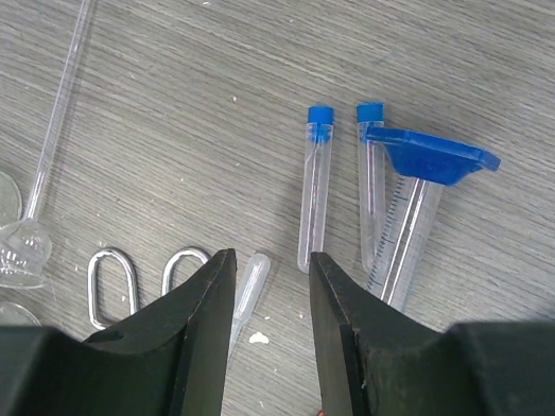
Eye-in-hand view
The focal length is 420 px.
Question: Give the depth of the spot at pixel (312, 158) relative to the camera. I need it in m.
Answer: 0.215

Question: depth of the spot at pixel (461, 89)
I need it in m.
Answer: 0.204

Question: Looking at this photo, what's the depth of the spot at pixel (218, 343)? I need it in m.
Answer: 0.105

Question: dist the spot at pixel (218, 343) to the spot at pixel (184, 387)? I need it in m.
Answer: 0.037

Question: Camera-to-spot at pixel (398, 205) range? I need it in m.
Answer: 0.186

